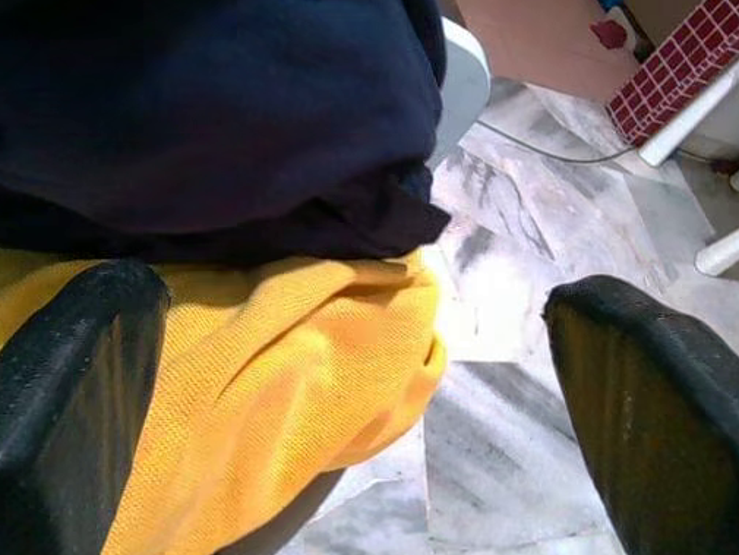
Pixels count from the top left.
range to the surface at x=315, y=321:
17.9 centimetres
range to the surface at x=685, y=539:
7.1 centimetres
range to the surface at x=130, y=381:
8.2 centimetres
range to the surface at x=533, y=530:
96.4 centimetres
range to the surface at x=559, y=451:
107.8 centimetres
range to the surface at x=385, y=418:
20.8 centimetres
